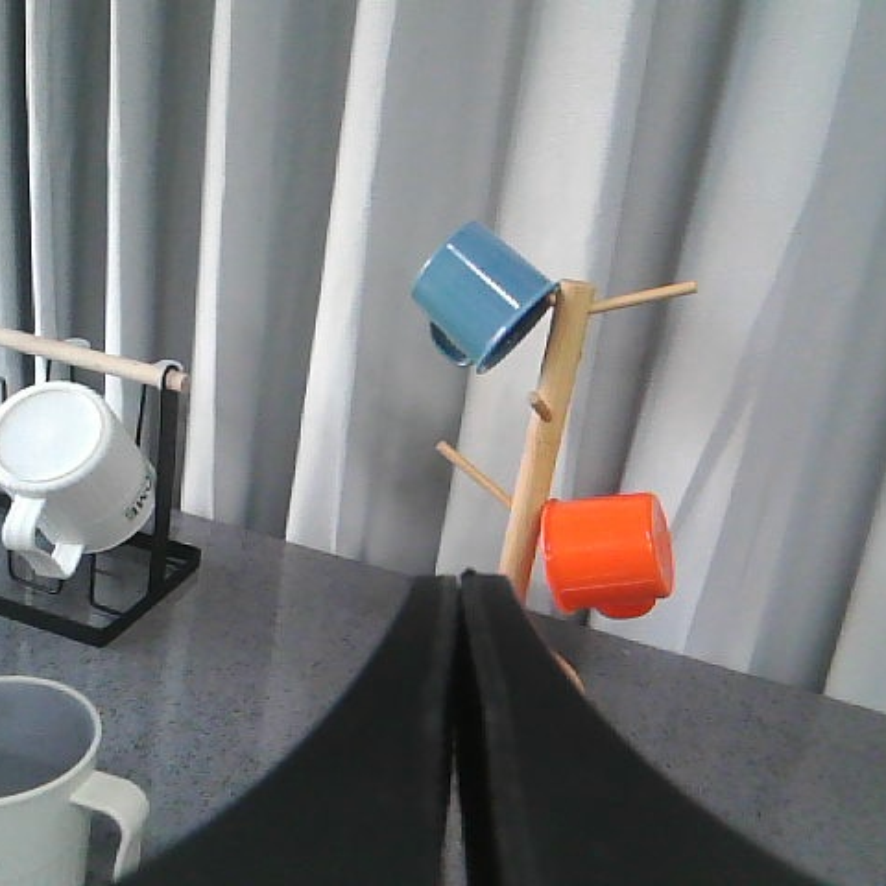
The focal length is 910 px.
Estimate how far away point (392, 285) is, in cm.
71.2
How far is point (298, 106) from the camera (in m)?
0.706
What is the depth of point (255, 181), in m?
0.712
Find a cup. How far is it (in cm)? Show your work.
Position in the image: (78, 478)
Edges: (7, 400), (106, 549)
Apparent size = √((106 - 7)² + (549 - 400)²) = 179 px
Real size ≈ 11.4 cm
Distance from the camera = focal length · real size / apparent size = 910 · 11.4 / 179 = 58.0 cm
